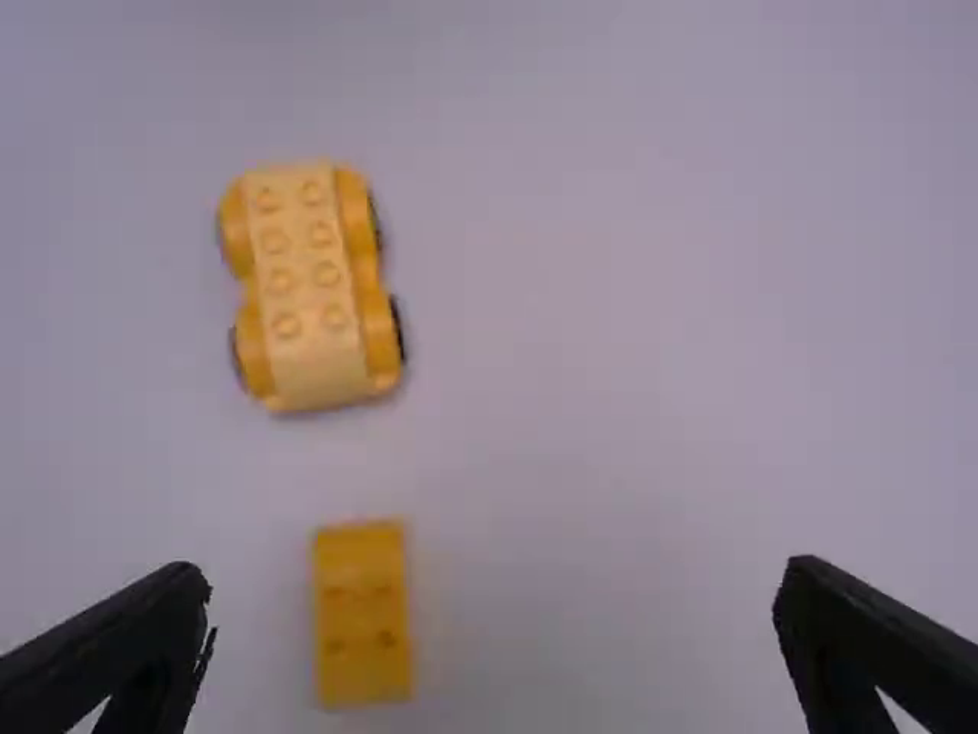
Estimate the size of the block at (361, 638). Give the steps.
Real size ≈ 6.2 cm
Endpoints: (354, 523), (366, 704)
Size in the image = √((366 - 354)² + (704 - 523)²) = 181 px
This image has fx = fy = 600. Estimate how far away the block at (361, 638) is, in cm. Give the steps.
Distance from the camera = focal length · real size / size in the image = 600 · 6.2 / 181 = 20.6 cm
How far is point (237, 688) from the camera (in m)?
0.220
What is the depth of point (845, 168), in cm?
29.8
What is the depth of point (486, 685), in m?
0.231
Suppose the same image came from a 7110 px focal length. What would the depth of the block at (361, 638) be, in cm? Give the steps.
Distance from the camera = focal length · real size / size in the image = 7110 · 6.2 / 181 = 243.5 cm
